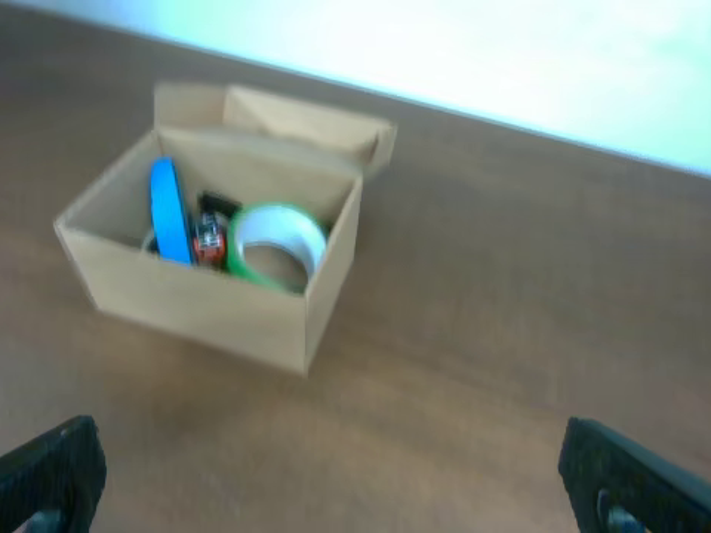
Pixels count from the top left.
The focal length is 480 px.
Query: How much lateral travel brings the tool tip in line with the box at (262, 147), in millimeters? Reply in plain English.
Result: In the left-right direction, the box at (262, 147) is displaced from the claw by 70 millimeters left.
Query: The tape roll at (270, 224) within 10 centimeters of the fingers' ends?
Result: No.
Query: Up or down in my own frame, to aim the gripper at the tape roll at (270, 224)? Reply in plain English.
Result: In the end effector's frame, the vertical direction toward the tape roll at (270, 224) is down.
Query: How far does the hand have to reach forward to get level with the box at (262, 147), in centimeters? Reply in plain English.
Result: Along where the gripper points, the separation between its tips and the box at (262, 147) is 37.3 centimeters.
